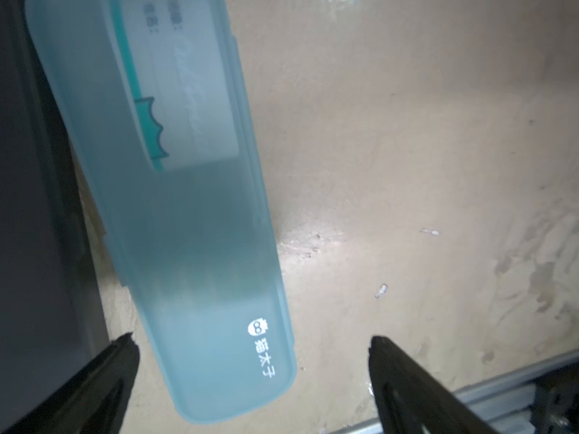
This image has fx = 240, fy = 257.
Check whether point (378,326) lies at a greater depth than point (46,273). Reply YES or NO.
YES
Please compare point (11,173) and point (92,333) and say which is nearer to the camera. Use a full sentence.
Weighing point (11,173) against point (92,333) for camera distance, the nearer is point (11,173).
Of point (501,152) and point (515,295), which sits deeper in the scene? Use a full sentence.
As for point (501,152) and point (515,295), the farther away is point (515,295).
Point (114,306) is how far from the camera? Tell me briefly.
The distance between the lens and point (114,306) is 0.122m.
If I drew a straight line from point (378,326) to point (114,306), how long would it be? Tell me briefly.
The estimated distance from point (114,306) to point (378,326) is 0.172m.
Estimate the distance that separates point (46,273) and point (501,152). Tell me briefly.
Point (46,273) and point (501,152) sit about 0.262m from each other.
